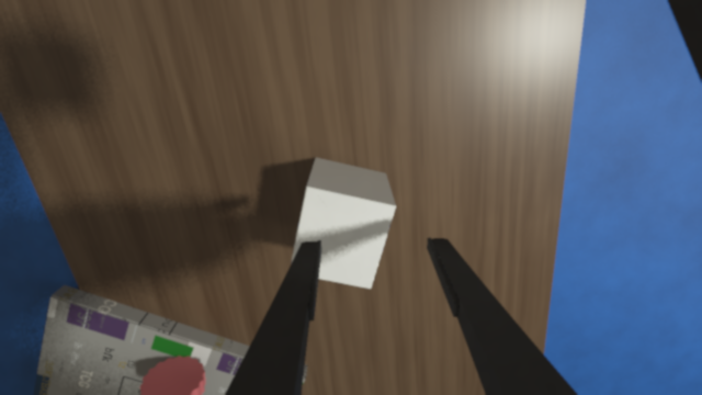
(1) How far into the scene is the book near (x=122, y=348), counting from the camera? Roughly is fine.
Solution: 26 cm
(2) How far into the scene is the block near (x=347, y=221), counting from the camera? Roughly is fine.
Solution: 18 cm
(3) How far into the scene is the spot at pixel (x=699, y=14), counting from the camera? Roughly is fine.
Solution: 56 cm
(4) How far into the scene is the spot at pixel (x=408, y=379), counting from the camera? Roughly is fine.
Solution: 28 cm
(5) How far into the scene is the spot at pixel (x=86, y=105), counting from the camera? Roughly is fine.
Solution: 21 cm
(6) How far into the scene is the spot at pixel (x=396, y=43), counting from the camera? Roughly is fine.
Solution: 20 cm
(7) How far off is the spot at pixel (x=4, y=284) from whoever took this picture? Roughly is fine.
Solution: 25 cm
